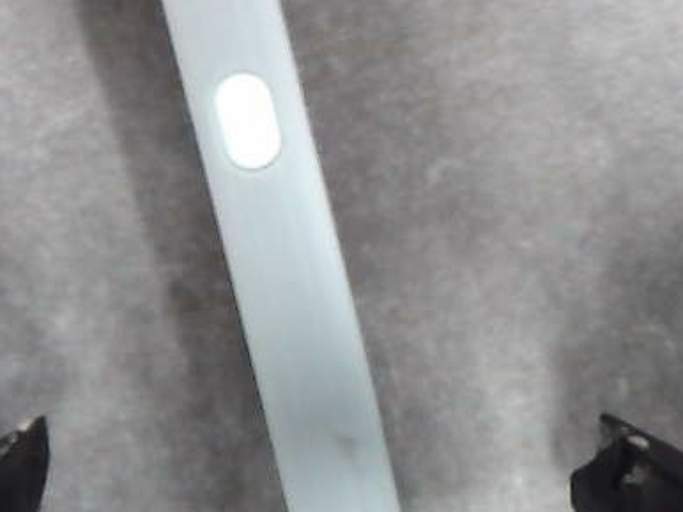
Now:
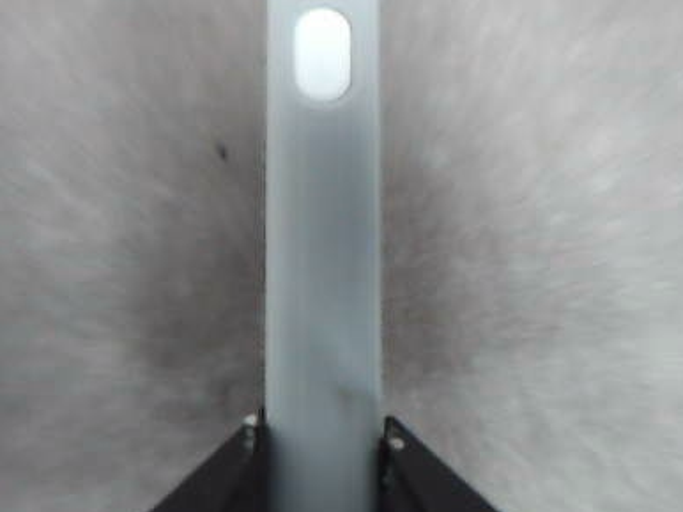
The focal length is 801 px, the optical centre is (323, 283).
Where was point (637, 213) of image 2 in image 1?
out of view
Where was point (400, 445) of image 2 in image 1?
on the gripper
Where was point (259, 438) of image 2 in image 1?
on the gripper
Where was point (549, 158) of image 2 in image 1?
out of view
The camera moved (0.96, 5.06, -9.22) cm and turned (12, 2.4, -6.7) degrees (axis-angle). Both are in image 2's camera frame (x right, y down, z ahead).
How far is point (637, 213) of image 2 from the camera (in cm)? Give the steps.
Match in image 1: out of view, so can't triangulate
Depth by eye: about 25.1 cm
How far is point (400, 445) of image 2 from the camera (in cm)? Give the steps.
Match in image 1: it moves with the camera, so can't triangulate
Depth by eye: about 11.9 cm
